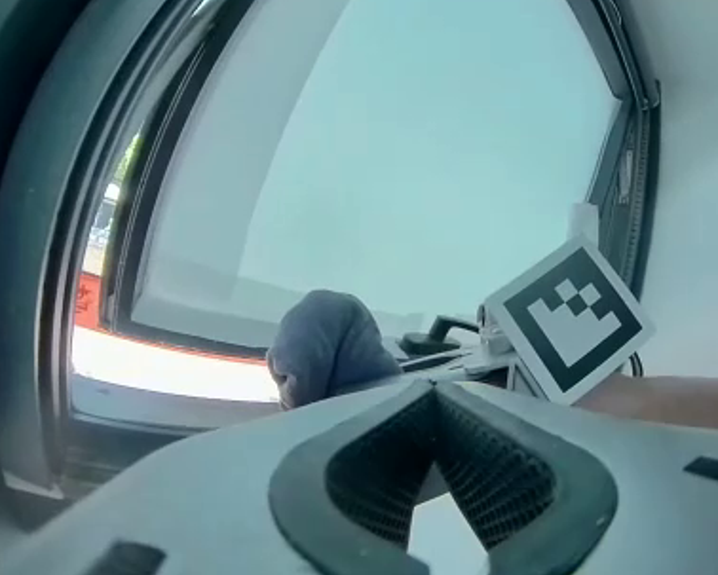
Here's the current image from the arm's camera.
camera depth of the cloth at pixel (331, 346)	17.4 cm
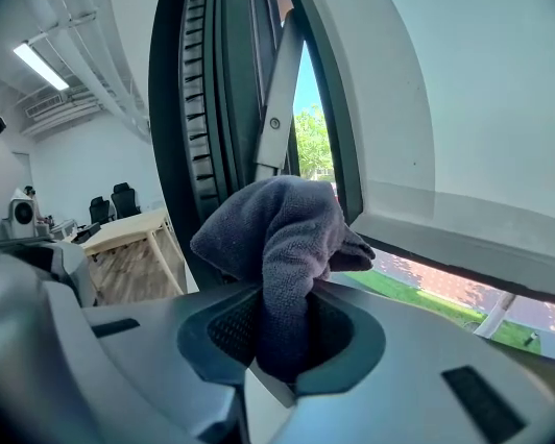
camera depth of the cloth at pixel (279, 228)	9.7 cm
